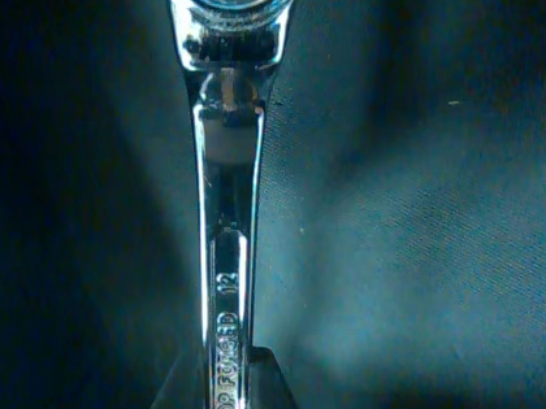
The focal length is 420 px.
closer one? the spot at pixel (290, 301) / the spot at pixel (200, 362) Answer: spot at pixel (200, 362)
closer one? the spot at pixel (112, 318) / the spot at pixel (514, 21) Answer: spot at pixel (514, 21)
closer one? the spot at pixel (484, 82) / the spot at pixel (33, 269) Answer: spot at pixel (484, 82)
How far back from the lens is the spot at pixel (520, 72)? Give it in millimeters. Digits only. Answer: 110
What is the Euclidean distance between the spot at pixel (484, 82) and the spot at pixel (33, 269)? Give it in millimeters. Digits only. Answer: 148
Taking depth into account, what's the distance between the spot at pixel (200, 362) and the spot at pixel (520, 72)? Give it in millimeters. Digits only. Answer: 102
In three-dimensional space, how far apart are the spot at pixel (290, 301) and the spot at pixel (514, 21)? Give it in millimeters. Digits only. Answer: 98
